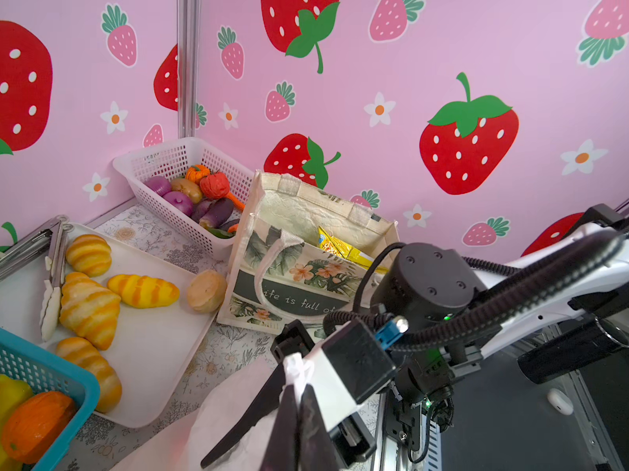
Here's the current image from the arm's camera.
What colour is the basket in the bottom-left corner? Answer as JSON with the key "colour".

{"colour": "teal"}

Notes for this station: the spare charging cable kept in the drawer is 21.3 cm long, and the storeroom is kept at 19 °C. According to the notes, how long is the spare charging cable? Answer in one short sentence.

The spare charging cable is 21.3 cm long.

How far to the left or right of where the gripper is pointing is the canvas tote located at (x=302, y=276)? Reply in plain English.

About 0.3 inches to the right.

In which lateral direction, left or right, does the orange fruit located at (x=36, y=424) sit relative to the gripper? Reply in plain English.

Pretty sure it's left.

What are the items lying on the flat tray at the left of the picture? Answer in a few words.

Bread rolls and pastries

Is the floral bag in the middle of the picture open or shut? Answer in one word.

Open

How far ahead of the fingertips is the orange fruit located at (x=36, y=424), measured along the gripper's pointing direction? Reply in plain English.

Close to 4.9 inches.

